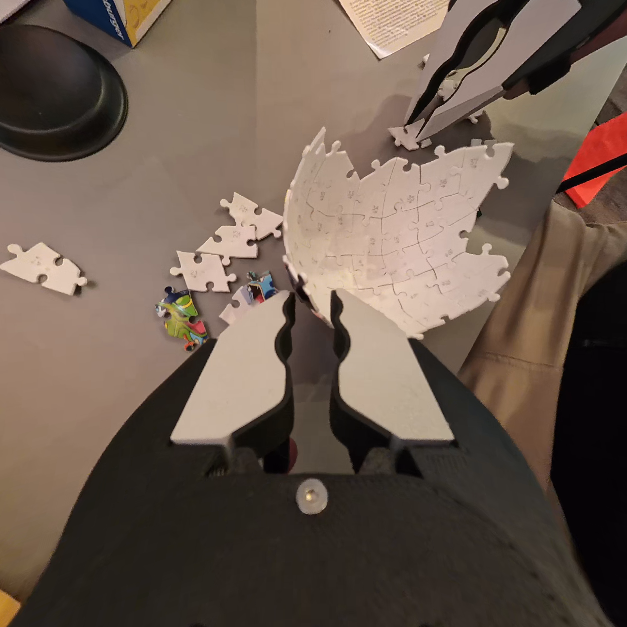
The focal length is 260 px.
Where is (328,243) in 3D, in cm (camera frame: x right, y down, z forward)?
(1.0, -4.7, 17.6)

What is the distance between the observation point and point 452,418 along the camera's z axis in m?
0.07

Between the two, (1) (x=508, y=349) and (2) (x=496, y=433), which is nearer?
(2) (x=496, y=433)

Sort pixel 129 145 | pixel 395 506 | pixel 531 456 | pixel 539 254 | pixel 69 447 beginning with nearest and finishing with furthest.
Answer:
pixel 395 506 → pixel 69 447 → pixel 129 145 → pixel 531 456 → pixel 539 254

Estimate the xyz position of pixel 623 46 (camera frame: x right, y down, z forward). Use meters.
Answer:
(0.354, -0.305, 0.301)

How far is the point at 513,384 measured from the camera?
230mm

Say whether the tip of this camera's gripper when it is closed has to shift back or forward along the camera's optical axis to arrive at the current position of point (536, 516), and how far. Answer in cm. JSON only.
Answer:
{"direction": "back", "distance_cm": 9.3}

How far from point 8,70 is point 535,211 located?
407 millimetres

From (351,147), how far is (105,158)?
0.18m

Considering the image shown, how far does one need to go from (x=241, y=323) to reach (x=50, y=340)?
0.14m

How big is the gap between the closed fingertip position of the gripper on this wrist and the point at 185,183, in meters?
0.13

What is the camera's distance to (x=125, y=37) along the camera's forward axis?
0.18 m

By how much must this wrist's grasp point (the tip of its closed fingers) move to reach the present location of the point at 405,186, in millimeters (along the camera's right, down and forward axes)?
(62, -75, 35)

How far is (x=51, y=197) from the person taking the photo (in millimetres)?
168

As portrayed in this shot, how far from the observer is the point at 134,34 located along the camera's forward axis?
18.4 cm

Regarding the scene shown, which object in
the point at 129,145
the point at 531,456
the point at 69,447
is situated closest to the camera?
the point at 69,447

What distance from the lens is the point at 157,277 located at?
0.18 metres

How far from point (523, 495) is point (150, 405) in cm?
8.8

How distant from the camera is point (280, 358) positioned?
8.7 centimetres

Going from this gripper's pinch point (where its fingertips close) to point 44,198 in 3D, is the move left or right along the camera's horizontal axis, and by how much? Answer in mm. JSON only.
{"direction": "left", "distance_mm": 172}

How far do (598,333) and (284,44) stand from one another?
352 mm

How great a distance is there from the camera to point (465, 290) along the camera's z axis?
16.8 centimetres

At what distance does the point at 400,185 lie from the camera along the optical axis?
7.01 inches

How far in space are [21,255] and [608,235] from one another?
513mm

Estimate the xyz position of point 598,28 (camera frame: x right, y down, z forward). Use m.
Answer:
(0.153, -0.153, 0.141)

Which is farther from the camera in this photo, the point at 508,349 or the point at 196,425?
the point at 508,349

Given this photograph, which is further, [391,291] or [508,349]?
[508,349]
